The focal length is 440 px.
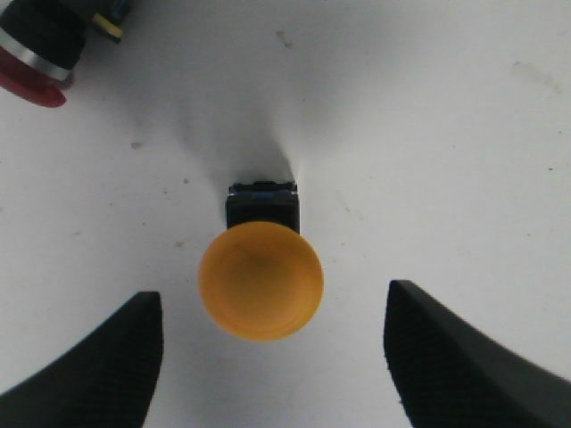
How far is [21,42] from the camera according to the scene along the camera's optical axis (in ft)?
0.530

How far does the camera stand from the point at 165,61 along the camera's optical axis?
19.2 centimetres

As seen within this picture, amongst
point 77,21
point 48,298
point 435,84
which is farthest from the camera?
point 48,298

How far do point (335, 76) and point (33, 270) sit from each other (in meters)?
0.170

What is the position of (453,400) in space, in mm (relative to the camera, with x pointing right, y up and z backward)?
(30, -37, -79)

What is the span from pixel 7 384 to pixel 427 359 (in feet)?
0.756

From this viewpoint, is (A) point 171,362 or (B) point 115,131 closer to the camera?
(B) point 115,131

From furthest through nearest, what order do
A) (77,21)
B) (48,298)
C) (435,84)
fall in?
1. (48,298)
2. (435,84)
3. (77,21)

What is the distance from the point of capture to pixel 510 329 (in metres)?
0.220

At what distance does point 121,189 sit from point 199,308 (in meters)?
0.069

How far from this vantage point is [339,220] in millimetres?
208

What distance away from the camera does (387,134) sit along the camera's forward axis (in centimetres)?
20.0

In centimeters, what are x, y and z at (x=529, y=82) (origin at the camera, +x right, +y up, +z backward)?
(10.8, 4.9, -19.5)

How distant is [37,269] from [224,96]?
123 millimetres

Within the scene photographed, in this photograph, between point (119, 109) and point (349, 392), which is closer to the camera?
point (119, 109)

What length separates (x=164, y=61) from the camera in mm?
192

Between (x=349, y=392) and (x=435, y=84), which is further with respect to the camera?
(x=349, y=392)

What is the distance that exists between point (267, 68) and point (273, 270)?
101mm

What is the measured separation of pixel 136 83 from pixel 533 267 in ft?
0.672

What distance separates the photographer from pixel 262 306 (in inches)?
5.22

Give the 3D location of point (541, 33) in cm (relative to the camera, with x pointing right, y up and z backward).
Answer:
(11.0, 7.0, -19.1)

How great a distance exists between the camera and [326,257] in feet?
0.696

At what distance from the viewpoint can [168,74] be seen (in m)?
0.194
